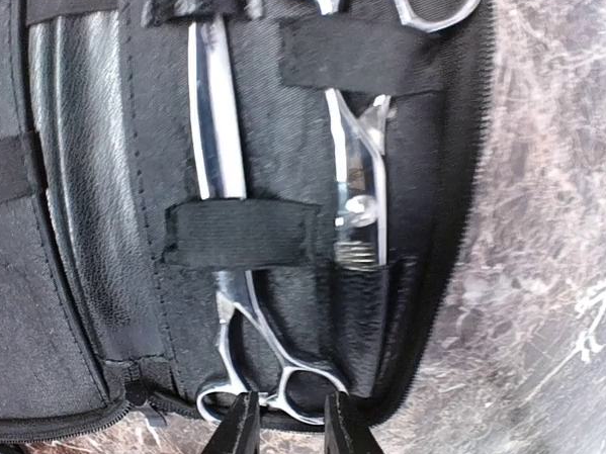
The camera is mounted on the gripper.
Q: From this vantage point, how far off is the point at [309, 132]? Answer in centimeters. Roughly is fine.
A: Its depth is about 9 cm.
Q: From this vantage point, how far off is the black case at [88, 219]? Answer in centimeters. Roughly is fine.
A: Its depth is about 9 cm.
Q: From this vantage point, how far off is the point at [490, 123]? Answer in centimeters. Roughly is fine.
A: Its depth is about 9 cm.
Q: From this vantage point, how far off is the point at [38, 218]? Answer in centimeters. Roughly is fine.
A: Its depth is about 8 cm.
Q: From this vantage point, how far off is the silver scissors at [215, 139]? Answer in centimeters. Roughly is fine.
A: Its depth is about 8 cm.
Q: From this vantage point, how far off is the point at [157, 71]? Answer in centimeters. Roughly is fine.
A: Its depth is about 8 cm.
